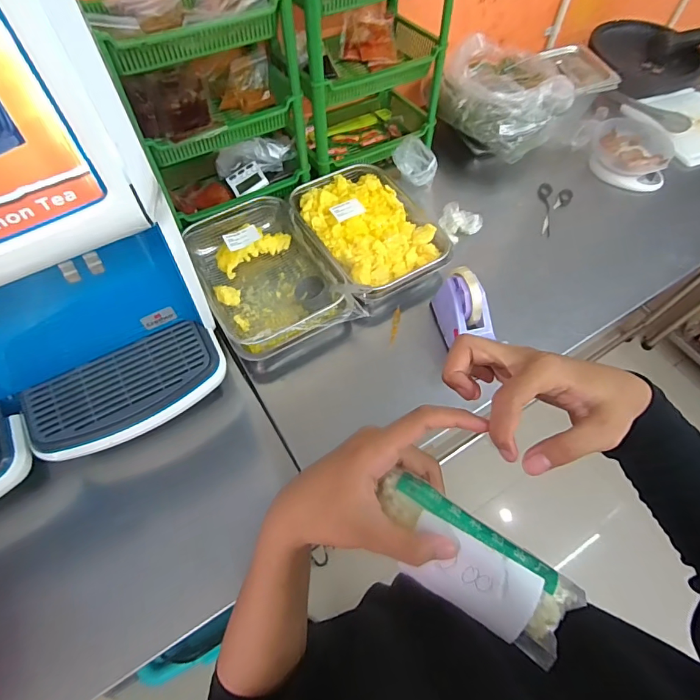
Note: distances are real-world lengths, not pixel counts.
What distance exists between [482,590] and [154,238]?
1.439 ft

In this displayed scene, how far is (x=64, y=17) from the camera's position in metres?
0.22

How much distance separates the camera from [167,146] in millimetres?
649

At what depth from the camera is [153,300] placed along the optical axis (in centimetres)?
57.1

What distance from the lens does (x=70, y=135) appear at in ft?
0.86

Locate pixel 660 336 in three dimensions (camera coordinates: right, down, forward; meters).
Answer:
(1.242, -0.053, 1.672)

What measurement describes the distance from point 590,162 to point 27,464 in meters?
1.20

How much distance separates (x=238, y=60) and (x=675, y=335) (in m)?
1.78

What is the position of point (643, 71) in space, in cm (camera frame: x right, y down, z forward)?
(80.0, -76.0, 113.7)

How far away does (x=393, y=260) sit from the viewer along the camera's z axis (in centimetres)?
73.8

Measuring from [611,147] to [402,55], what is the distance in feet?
1.69

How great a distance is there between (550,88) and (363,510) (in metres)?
0.95

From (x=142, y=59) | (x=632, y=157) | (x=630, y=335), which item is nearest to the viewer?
(x=142, y=59)

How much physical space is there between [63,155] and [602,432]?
38.1cm

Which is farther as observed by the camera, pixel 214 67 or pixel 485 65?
pixel 485 65

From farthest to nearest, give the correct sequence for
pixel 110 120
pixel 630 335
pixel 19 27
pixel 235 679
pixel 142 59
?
pixel 630 335
pixel 142 59
pixel 235 679
pixel 110 120
pixel 19 27

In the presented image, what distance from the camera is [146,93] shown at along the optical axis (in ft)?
2.21

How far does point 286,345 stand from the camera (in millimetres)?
663

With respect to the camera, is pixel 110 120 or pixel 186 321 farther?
pixel 186 321

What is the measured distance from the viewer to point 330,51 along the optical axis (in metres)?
0.85

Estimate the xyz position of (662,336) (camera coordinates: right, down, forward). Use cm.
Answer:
(124.5, -5.5, 166.3)

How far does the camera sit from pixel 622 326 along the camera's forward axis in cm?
174.5

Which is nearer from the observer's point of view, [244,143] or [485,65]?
[244,143]
